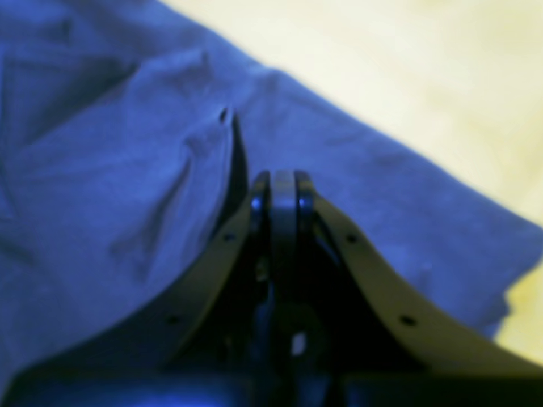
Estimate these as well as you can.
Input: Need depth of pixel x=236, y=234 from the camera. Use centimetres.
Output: Its depth is about 8.6 cm.
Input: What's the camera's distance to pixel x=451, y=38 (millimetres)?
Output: Estimated at 152 mm.
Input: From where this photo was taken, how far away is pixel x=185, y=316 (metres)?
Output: 0.059 m, roughly.
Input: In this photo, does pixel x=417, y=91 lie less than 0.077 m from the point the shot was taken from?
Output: no
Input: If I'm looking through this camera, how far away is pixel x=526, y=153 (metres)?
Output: 0.156 m.
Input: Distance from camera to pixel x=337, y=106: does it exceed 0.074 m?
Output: yes
